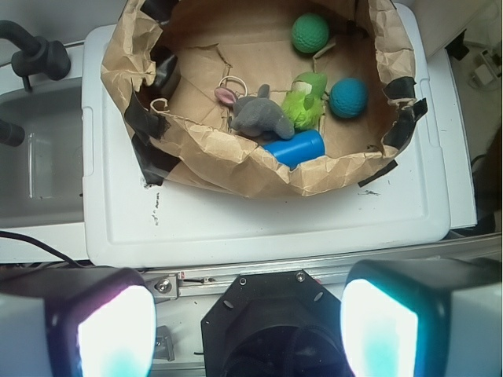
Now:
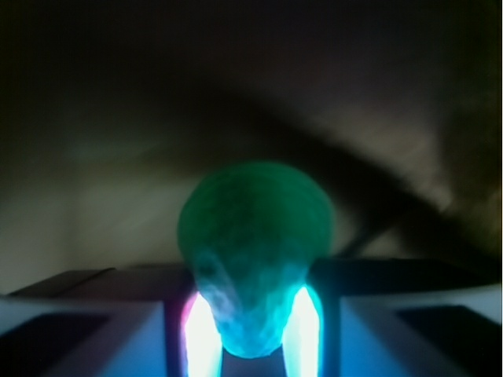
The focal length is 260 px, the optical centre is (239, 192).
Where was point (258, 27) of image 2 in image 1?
out of view
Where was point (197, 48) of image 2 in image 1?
out of view
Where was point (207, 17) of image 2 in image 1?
out of view
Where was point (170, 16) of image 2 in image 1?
out of view
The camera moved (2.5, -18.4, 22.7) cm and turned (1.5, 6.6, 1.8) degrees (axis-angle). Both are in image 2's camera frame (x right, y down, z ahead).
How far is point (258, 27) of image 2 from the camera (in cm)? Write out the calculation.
In image 1: out of view, so can't triangulate
Depth by eye ≈ 8.3 cm
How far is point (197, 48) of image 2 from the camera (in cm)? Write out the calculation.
In image 1: out of view, so can't triangulate
Depth by eye ≈ 8.3 cm
